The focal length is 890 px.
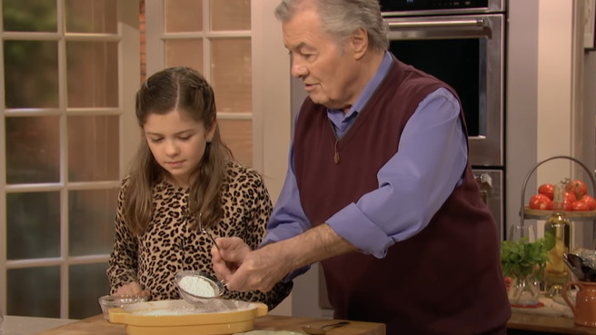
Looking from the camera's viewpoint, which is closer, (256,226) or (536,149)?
(256,226)

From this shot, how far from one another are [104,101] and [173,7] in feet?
1.88

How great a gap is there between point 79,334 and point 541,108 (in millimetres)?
2745

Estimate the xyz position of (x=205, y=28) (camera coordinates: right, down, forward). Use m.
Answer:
(-0.44, -0.66, 4.26)

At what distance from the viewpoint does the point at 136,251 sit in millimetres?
2280

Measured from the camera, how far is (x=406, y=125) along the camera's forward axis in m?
1.76

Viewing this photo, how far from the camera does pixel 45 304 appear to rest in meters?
4.29

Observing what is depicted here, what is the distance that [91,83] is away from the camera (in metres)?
4.34

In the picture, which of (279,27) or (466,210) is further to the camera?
(279,27)

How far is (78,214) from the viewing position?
433 cm

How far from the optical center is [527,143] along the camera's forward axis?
398 cm

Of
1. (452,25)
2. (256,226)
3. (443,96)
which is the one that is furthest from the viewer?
(452,25)

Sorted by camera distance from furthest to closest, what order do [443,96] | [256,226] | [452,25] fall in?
[452,25]
[256,226]
[443,96]

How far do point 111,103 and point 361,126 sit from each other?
8.97ft

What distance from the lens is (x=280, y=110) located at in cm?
410

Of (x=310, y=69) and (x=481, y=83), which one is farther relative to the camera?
(x=481, y=83)

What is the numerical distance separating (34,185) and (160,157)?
2.34 metres

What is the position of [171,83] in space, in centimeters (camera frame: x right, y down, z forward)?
(-31, -20, 215)

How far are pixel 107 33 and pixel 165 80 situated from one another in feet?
7.64

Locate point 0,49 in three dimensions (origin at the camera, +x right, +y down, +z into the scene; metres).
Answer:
(-1.37, -0.54, 4.09)

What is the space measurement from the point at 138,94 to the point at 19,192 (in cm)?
228

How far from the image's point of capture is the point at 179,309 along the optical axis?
1.76 metres

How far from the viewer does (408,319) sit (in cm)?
188
